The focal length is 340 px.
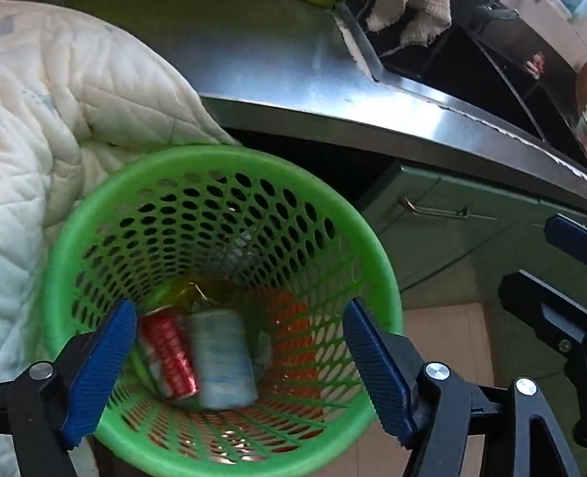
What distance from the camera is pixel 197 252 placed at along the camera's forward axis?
1.294 feet

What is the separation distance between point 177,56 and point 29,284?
0.663 feet

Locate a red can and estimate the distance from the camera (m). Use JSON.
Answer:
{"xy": [170, 356], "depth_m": 0.343}

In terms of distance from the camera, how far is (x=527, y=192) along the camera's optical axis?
0.44 m

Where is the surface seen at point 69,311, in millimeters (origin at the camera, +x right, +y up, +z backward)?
(-147, -52, -187)

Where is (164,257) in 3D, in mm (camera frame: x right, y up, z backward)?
(-149, -24, -374)

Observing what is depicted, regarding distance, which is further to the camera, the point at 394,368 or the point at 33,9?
the point at 33,9

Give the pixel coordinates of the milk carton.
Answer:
[223,362]

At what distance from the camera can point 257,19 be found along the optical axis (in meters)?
0.30

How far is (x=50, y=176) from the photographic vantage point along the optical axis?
17.9 cm

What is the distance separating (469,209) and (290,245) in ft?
0.90

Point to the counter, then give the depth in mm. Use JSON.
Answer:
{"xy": [269, 61], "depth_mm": 264}

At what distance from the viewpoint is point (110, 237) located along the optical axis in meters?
0.25

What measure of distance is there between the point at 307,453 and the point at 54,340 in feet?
0.60

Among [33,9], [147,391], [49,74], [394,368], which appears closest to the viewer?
[394,368]

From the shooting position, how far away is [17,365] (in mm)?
135

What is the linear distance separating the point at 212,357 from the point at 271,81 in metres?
0.28

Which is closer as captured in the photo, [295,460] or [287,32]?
[295,460]

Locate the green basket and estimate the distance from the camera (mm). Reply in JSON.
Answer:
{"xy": [105, 210], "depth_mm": 222}

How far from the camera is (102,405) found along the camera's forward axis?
7.6cm

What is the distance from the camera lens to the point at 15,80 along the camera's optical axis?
0.490 ft
